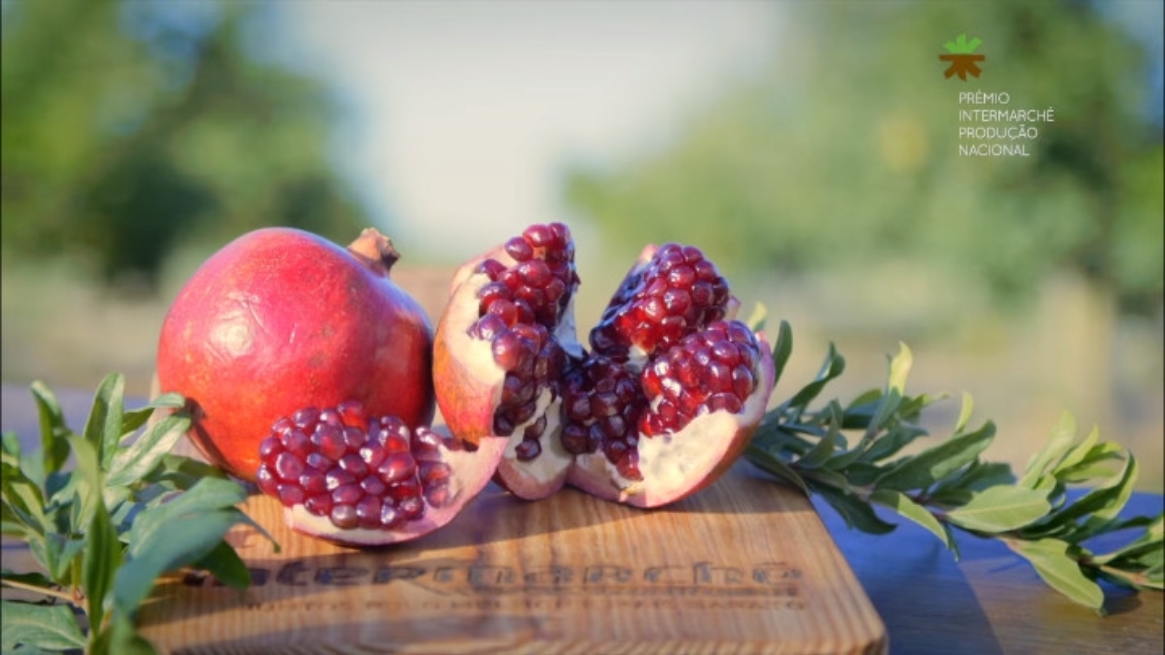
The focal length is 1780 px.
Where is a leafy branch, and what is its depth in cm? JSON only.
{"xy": [960, 481], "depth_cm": 60.2}
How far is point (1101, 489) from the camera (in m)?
0.581
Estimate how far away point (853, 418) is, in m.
0.634
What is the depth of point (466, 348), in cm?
53.9
